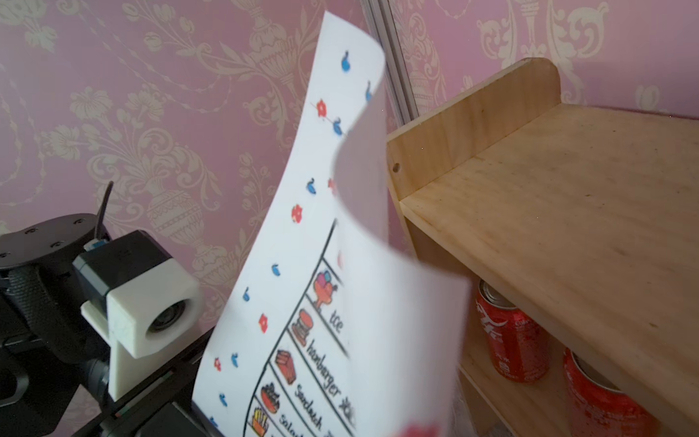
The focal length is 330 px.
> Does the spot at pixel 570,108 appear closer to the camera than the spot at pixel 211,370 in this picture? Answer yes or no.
no
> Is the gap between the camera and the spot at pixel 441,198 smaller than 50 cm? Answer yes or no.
yes
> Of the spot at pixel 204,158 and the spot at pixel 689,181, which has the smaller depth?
spot at pixel 689,181
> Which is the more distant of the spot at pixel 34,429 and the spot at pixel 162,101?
spot at pixel 162,101
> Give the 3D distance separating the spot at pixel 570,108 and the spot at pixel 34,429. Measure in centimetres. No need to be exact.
48
